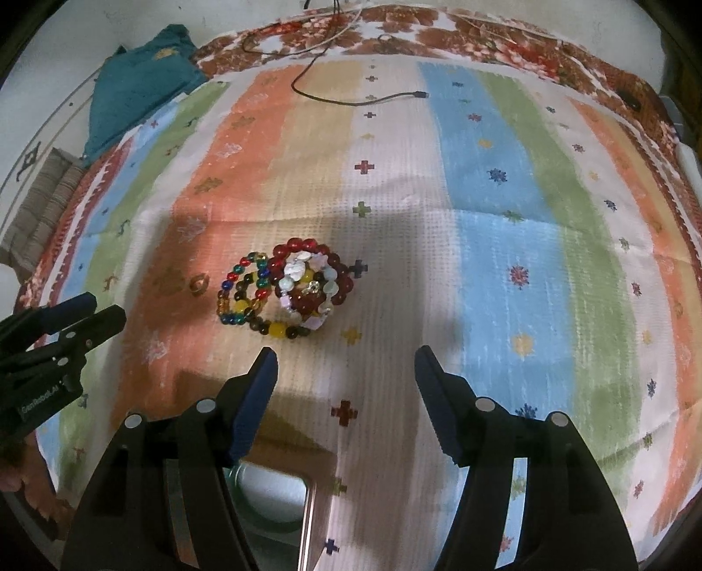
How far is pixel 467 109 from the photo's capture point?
290 mm

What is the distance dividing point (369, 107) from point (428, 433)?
37.3 cm

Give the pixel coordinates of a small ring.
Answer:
[198, 282]

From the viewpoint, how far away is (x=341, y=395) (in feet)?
0.59

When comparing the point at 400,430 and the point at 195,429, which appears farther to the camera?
the point at 400,430

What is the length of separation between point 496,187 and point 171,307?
13.46 inches

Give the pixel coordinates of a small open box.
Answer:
(313,505)

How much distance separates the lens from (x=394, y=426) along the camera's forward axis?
166 mm

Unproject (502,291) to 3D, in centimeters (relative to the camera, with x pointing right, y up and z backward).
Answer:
(12.3, -0.3, -19.3)

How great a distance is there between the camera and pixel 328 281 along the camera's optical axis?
0.21 m

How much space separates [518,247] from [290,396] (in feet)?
0.74

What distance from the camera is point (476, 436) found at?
0.06 meters

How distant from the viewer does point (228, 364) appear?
0.20 meters

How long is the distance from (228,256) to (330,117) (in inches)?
8.76

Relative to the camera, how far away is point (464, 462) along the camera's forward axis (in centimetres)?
6.0

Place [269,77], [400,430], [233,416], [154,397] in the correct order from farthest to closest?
[269,77] → [154,397] → [400,430] → [233,416]

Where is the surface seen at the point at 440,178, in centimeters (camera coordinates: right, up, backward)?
(9.0, 10.9, -24.2)

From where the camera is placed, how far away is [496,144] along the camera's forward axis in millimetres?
257

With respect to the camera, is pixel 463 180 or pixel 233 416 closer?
pixel 233 416
